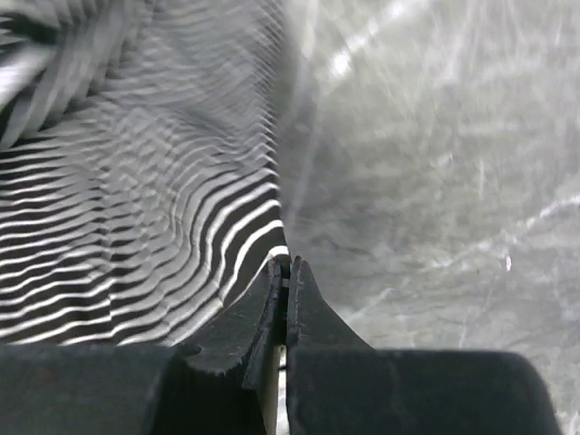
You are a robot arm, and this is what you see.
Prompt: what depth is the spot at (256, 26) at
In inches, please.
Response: Around 12.7 in.

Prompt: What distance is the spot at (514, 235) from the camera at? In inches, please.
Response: Around 11.6 in.

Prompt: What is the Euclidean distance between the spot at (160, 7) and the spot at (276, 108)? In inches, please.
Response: Around 4.6 in.

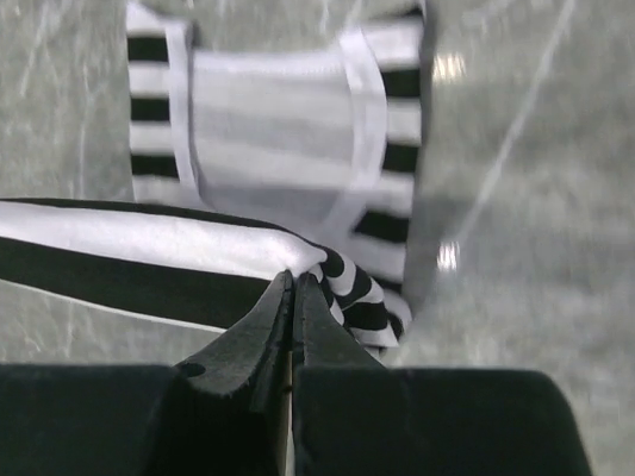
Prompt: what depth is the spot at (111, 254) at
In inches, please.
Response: Around 7.1 in.

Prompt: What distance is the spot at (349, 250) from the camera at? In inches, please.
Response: Around 10.9 in.

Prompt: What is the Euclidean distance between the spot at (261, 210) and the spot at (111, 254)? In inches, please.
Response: Around 5.1 in.

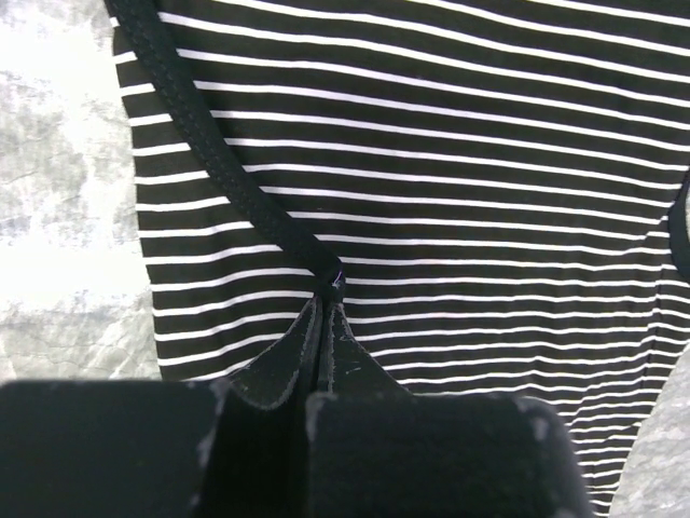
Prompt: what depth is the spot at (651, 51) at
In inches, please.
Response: Around 7.3 in.

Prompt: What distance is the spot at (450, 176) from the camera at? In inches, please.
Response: Around 7.2 in.

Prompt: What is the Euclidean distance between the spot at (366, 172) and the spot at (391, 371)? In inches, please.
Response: Around 4.0 in.

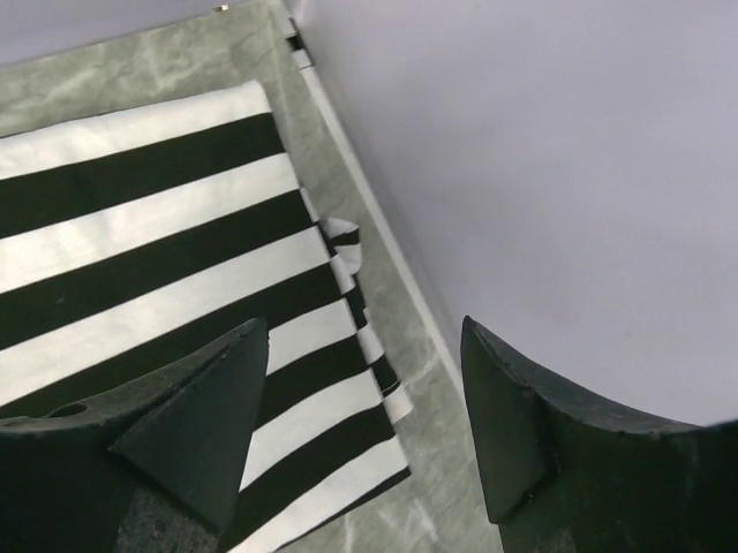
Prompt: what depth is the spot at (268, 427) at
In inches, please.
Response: Around 8.1 in.

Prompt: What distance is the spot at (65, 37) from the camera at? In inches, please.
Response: Around 7.2 in.

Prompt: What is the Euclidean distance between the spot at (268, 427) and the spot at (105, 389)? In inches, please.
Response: Around 2.7 in.

